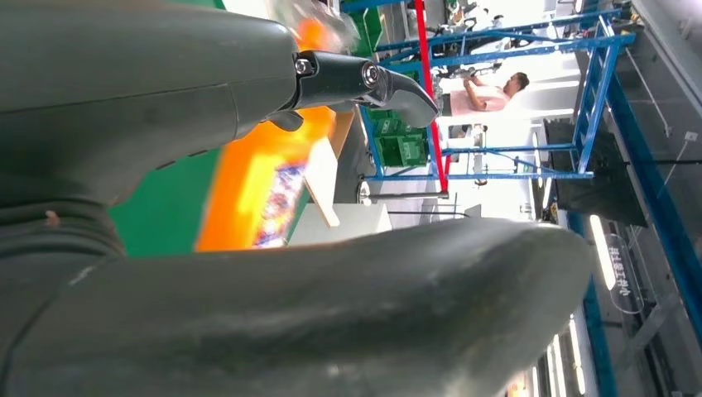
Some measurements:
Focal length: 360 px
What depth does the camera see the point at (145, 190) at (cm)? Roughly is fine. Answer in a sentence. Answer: The depth of the point at (145, 190) is 55 centimeters.
